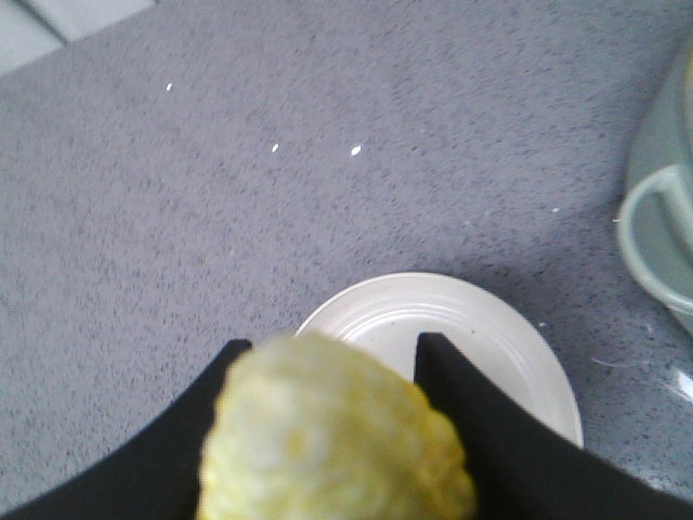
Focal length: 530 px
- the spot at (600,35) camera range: 16.3 inches
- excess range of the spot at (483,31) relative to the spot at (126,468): 14.7 inches
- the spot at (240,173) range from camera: 18.4 inches
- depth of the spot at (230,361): 4.1 inches
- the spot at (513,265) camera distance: 14.7 inches
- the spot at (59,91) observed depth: 22.3 inches
